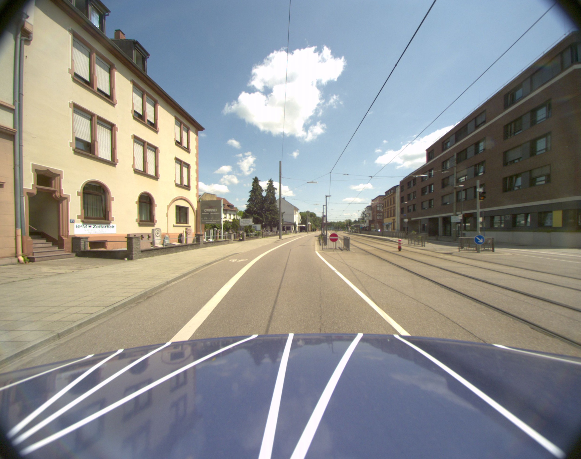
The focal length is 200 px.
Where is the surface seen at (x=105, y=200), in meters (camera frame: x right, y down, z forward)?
(-10.01, -1.66, 10.98)

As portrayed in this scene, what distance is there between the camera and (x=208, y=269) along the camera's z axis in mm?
8974

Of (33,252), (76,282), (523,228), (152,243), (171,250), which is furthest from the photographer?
(523,228)

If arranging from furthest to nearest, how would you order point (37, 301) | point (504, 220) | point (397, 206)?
point (397, 206) → point (504, 220) → point (37, 301)

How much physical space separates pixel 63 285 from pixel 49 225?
5.85 meters

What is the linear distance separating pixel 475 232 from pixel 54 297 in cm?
3575

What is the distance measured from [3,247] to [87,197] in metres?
3.82

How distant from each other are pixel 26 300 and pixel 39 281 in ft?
7.13

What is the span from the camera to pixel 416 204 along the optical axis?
152ft

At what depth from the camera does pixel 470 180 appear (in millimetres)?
28291

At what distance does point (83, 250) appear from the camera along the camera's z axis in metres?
9.42

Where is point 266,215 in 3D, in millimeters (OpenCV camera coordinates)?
(-7009, -4617, 57593)

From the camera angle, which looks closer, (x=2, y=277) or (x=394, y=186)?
(x=2, y=277)

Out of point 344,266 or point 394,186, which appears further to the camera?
point 394,186

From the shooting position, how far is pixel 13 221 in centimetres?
751

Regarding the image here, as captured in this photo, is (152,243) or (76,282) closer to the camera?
(76,282)

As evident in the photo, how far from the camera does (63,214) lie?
9.09m

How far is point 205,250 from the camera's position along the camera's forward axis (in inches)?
570

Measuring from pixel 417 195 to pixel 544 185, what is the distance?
26992 mm

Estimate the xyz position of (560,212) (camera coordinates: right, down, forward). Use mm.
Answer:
(23003, -1651, 17422)

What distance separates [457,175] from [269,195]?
4001 centimetres

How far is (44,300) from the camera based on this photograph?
467 cm

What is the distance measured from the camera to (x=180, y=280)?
6.81 m
